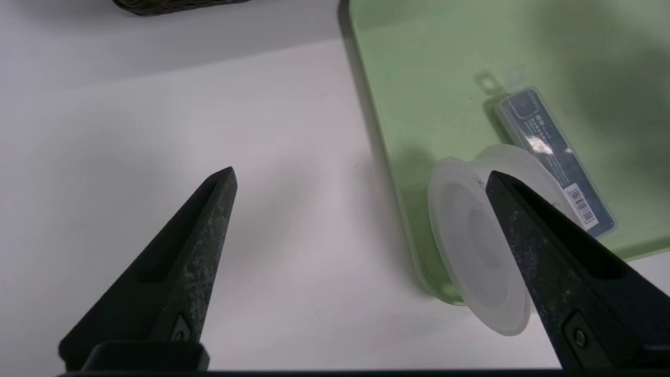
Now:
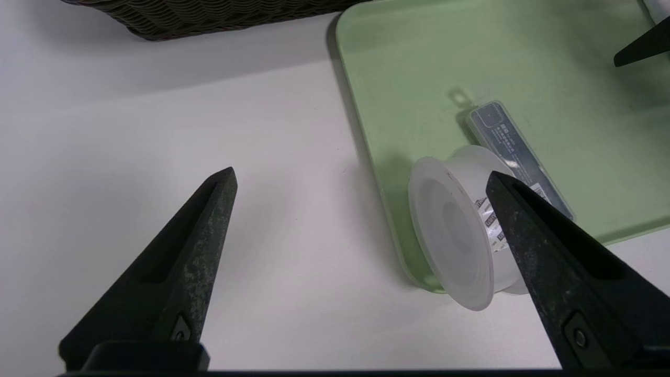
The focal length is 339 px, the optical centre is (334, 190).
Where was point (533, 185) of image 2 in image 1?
[569, 186]
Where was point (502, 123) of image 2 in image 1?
[538, 114]
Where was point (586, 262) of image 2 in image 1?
on the gripper
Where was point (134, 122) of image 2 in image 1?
[124, 109]
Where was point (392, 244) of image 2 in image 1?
[407, 249]
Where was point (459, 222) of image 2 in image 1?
[486, 232]
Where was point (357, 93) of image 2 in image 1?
[372, 77]
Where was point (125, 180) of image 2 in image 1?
[116, 173]
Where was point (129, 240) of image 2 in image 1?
[120, 239]
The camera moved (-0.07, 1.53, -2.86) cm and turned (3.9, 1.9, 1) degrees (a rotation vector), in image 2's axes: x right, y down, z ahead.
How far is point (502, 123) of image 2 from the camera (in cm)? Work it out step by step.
In image 1: (538, 114)
Lens distortion: small
Without the rotation = (538, 114) rotated by (-3.9, -1.9, -1) degrees = (519, 136)
Parallax in x = 519 − 502 = 17 px
Pixels from centre = 519 − 334 = 185 px
Depth = (focal length × move right − pixels from centre × move ahead) / parallax = (339 × (-0.07) − 185 × (-2.86)) / 17 = (-23.73 − (-529.1)) / 17 = 505.37 / 17 = 29.7 cm
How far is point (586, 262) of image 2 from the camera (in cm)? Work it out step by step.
In image 1: it moves with the camera, so can't triangulate
Depth ≈ 8.0 cm
